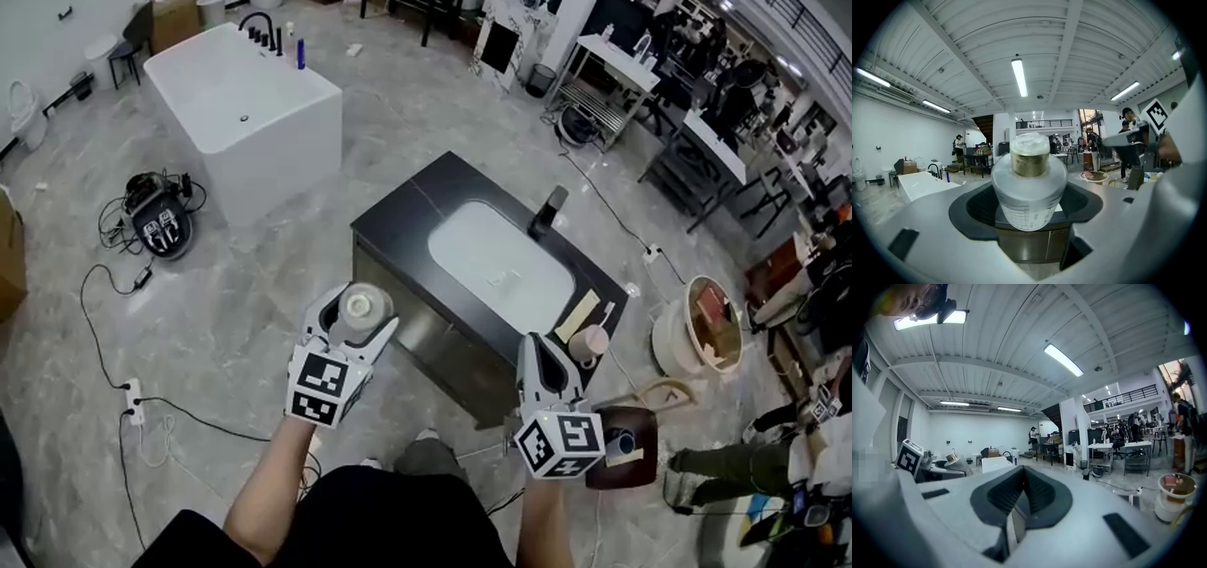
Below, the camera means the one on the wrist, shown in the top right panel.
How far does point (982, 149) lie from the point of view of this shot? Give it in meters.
The depth is 3.201 meters.

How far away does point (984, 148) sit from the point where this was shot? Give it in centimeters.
335.1 centimeters or so.

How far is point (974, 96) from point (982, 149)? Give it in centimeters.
207.3 centimeters

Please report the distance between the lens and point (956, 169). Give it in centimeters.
Maybe 294.2 centimeters.

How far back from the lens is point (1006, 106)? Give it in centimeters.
Estimated at 332.9 centimeters.

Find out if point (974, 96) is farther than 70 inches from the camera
Yes.

